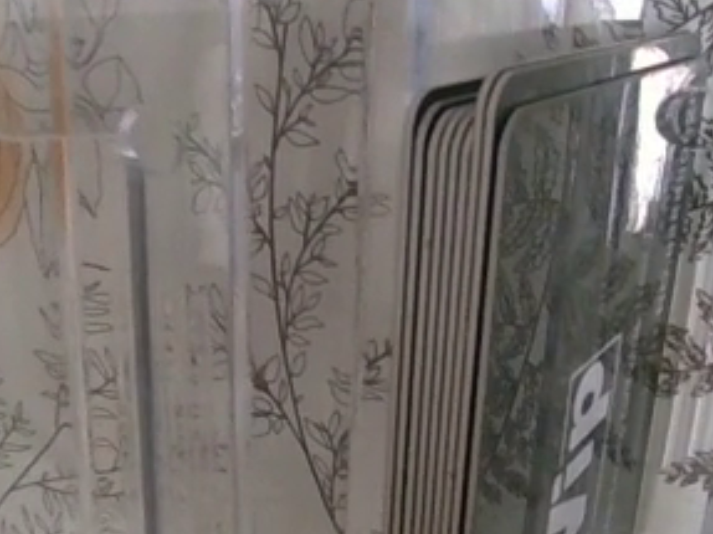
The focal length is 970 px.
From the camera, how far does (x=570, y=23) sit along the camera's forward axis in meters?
0.12

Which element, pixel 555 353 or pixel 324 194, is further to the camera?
pixel 324 194

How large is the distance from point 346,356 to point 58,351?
5.6 cm

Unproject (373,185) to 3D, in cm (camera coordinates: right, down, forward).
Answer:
(0.2, -1.1, 13.7)

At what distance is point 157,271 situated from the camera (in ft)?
0.51

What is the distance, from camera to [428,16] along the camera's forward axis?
0.416ft

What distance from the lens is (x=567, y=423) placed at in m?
0.09

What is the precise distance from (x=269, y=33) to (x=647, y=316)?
0.06 meters

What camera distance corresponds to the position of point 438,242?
74 mm

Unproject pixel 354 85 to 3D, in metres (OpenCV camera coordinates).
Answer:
(0.000, -0.025, 0.134)

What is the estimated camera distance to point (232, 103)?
5.58 inches

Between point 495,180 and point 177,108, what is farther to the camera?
point 177,108

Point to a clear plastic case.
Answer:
[147,217]

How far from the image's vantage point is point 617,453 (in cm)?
13.3

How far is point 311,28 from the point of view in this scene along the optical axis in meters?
0.13

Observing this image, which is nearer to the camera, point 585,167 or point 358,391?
point 585,167

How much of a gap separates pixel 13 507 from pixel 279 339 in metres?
0.08

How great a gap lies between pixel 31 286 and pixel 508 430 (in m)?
0.11
